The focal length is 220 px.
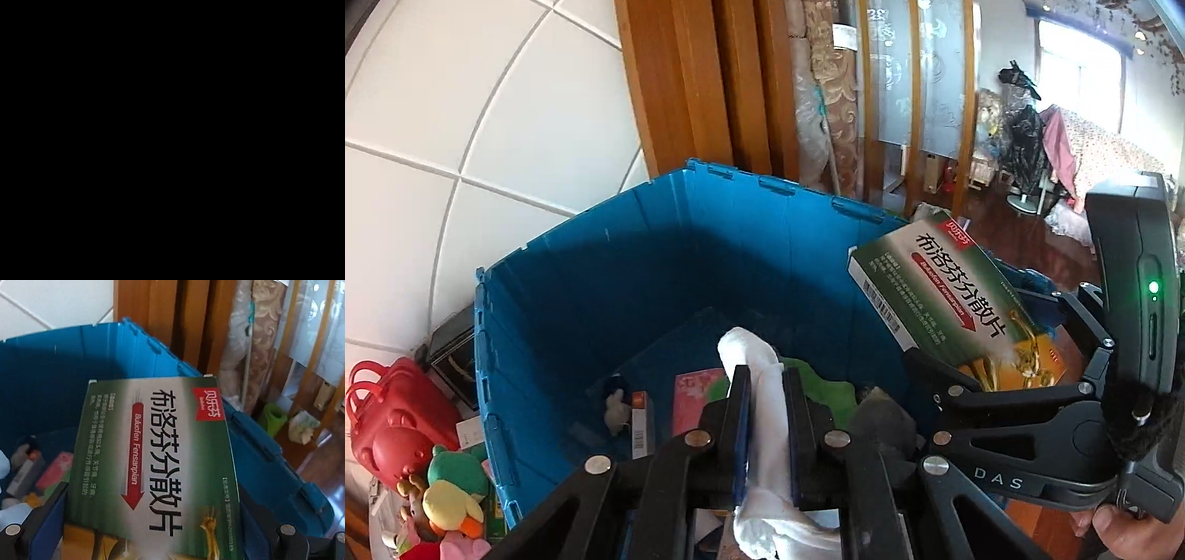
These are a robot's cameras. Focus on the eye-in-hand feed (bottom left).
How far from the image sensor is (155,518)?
92 millimetres

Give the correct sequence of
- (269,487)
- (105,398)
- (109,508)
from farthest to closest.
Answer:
1. (269,487)
2. (105,398)
3. (109,508)

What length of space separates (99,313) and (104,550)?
830mm

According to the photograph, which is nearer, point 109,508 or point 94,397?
point 109,508

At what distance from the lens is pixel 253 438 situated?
19.2 cm

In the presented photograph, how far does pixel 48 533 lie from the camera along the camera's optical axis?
72 millimetres

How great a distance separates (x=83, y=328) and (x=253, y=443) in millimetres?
465

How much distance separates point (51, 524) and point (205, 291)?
864 mm

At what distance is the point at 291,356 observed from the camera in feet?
3.760

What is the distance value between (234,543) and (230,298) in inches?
37.06

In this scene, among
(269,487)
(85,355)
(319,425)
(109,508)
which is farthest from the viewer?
(319,425)

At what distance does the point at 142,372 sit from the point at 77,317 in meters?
0.501

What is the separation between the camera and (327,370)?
0.946 meters

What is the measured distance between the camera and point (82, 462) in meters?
0.106

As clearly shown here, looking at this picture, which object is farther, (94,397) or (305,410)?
(305,410)

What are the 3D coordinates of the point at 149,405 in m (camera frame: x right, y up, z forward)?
(-0.013, 0.008, 0.127)

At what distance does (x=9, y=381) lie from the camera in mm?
431

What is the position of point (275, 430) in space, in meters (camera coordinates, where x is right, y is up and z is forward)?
(0.591, -0.058, 1.145)

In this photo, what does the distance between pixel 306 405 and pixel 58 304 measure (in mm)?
1407

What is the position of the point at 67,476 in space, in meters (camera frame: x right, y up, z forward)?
(-0.215, -0.117, 0.399)

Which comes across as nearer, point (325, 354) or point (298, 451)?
point (325, 354)

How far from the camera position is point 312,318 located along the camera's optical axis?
3.060 ft

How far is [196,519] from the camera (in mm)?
92
